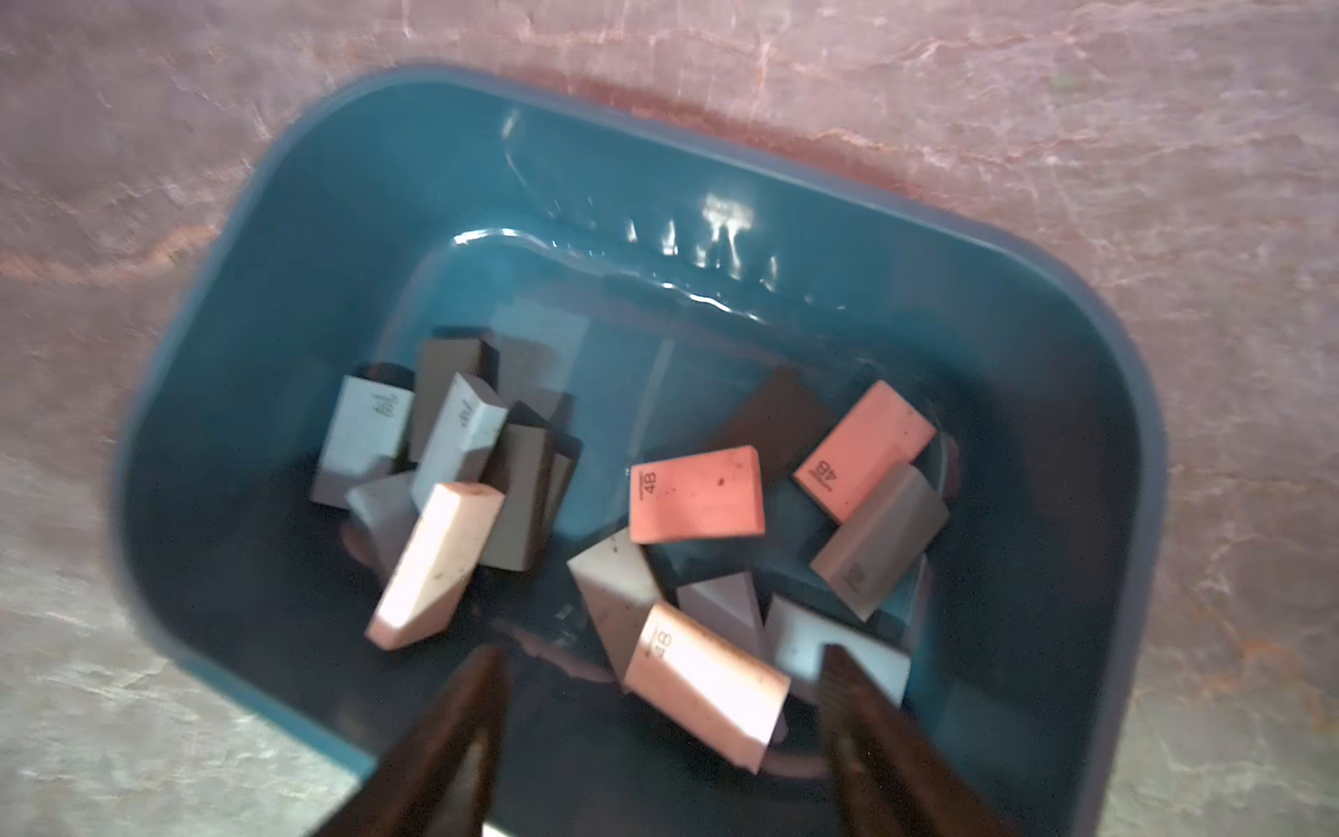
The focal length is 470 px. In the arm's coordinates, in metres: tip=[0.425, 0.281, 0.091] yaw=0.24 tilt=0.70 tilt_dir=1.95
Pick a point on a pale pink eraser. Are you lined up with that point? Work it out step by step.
Pale pink eraser: pixel (706, 685)
Spot straight below the gripper: (681, 626)
Offset right in the picture ≈ 0.007 m
Offset up in the picture ≈ -0.014 m
Picture right, in the arm's axes = (cos(yaw), sin(yaw)) = (cos(0.24), sin(0.24)) = (0.971, 0.238)
Picture up, in the arm's axes = (-sin(yaw), cos(yaw)) = (-0.238, 0.971)
Move = offset right × picture right + offset up × picture up = 0.007 × (0.971, 0.238) + (-0.014) × (-0.238, 0.971) = (0.010, -0.012) m
Target = tip + move = (0.425, 0.281) + (0.010, -0.012) = (0.435, 0.269) m
Length of the move = √(0.010² + (-0.012)²) = 0.016 m
Lined up (within 0.02 m)? 0.016 < 0.02, so yes
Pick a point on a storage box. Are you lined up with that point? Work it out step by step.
Storage box: pixel (291, 240)
Spot straight below the gripper: (681, 626)
Offset right in the picture ≈ -0.121 m
Offset up in the picture ≈ 0.108 m
Picture right, in the arm's axes = (cos(yaw), sin(yaw)) = (cos(0.24), sin(0.24)) = (0.971, 0.238)
Picture up, in the arm's axes = (-sin(yaw), cos(yaw)) = (-0.238, 0.971)
Move = offset right × picture right + offset up × picture up = -0.121 × (0.971, 0.238) + 0.108 × (-0.238, 0.971) = (-0.143, 0.076) m
Target = tip + move = (0.425, 0.281) + (-0.143, 0.076) = (0.282, 0.357) m
Length of the move = √((-0.143)² + 0.076²) = 0.162 m
Lined up (within 0.02 m)? 0.162 ≥ 0.02, so no
